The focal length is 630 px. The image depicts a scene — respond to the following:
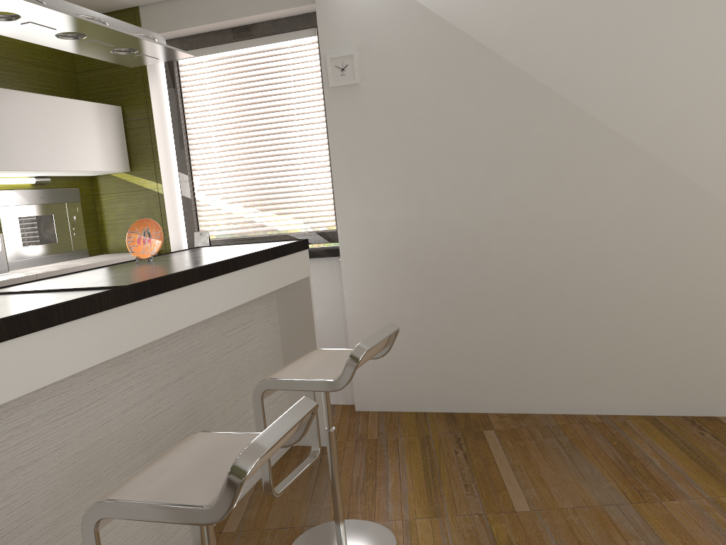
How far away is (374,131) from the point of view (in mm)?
3634

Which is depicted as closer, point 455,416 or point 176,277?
point 176,277

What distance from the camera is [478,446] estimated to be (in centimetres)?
324

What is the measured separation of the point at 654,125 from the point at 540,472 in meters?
1.83

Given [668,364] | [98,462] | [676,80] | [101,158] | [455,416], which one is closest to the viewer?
[98,462]

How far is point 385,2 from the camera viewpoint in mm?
3507

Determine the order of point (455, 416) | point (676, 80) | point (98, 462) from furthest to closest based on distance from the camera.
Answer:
point (455, 416)
point (676, 80)
point (98, 462)

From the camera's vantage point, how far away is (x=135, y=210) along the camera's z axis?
14.1 feet

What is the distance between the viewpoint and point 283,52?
4.04 metres

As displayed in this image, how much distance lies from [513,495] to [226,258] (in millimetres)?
1583

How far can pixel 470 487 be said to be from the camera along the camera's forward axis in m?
2.81

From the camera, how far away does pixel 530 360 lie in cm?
357

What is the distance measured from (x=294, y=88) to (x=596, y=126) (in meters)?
11.4

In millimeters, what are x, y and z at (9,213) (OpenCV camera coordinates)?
(-2072, -343, 3686)

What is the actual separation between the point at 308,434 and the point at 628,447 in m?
1.64

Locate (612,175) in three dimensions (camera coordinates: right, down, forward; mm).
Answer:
(1312, -508, 3301)

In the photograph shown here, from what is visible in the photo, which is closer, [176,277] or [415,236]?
[176,277]

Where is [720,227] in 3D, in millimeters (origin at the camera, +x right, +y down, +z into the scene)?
(1815, -228, 3191)

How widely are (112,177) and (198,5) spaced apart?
1.29 meters

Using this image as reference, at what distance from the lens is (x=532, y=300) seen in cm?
352

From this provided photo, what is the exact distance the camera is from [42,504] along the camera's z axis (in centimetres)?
182

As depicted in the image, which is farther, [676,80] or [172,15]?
[172,15]

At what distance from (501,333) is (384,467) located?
1.05 m
